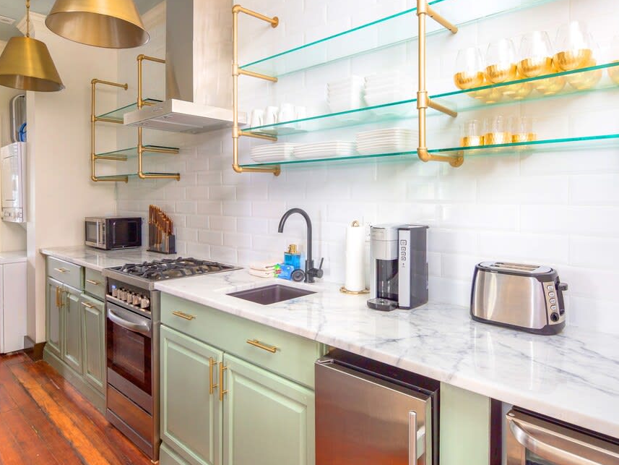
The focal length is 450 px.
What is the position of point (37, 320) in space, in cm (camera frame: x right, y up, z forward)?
(-225, -73, 366)

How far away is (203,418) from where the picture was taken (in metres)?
1.96

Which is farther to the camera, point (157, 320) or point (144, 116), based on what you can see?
point (144, 116)

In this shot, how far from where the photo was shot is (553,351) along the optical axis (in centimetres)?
129

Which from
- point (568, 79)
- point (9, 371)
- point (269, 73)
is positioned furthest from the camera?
point (9, 371)

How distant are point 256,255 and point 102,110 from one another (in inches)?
94.3

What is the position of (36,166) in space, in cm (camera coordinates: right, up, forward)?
(-224, 54, 368)

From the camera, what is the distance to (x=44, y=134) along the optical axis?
3.72 m

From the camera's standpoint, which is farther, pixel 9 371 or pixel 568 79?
pixel 9 371

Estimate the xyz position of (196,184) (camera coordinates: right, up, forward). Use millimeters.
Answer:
(-811, 339, 3251)

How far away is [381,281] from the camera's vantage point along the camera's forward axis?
1.83 m

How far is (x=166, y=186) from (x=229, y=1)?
1427 mm

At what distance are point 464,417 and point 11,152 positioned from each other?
4250mm

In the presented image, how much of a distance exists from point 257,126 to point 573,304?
1656mm

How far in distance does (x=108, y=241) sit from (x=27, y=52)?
4.59ft

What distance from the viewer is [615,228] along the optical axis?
58.7 inches

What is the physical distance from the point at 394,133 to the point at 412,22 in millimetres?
507

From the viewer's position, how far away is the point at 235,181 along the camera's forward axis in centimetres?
291

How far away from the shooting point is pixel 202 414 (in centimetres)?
196

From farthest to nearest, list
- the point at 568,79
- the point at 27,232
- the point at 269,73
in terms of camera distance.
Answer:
the point at 27,232 → the point at 269,73 → the point at 568,79

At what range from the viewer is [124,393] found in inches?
98.0

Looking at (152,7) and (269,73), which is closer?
(269,73)

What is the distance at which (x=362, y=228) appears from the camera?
2.10 m
